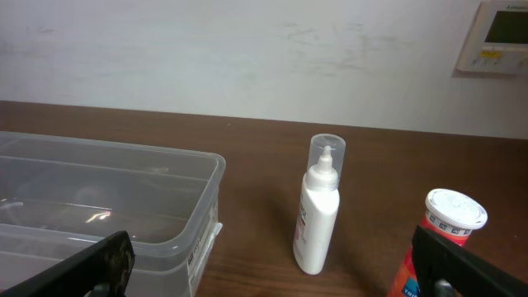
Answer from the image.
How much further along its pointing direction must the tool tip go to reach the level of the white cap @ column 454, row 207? 6.9 centimeters.
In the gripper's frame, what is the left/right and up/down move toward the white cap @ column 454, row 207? 12.4 centimeters to the right; 3.5 centimeters down.
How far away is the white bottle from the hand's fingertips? 15.1 centimeters.
